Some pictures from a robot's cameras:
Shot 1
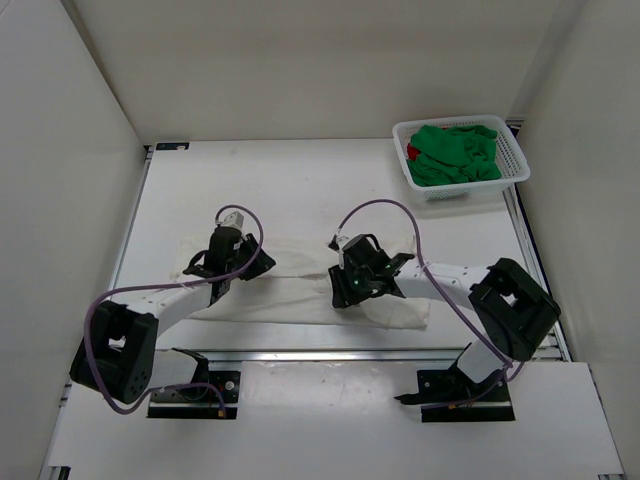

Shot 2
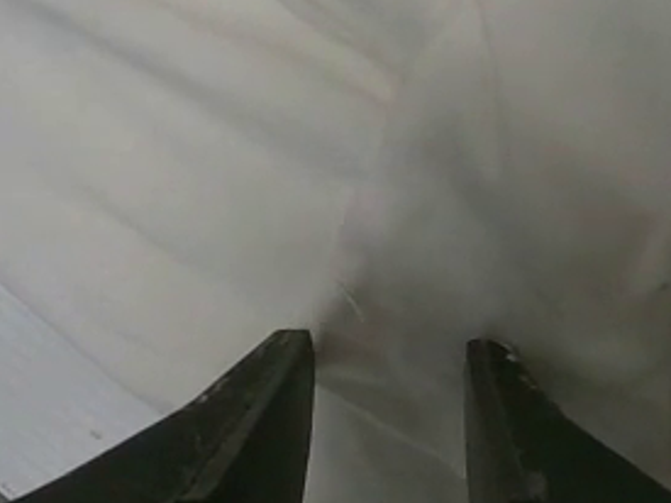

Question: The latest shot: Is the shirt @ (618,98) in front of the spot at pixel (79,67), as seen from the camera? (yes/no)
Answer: Yes

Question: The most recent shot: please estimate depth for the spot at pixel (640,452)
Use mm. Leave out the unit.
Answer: 145

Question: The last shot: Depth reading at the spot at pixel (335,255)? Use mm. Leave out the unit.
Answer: 158

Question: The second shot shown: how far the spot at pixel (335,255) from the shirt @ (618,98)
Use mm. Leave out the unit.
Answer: 53

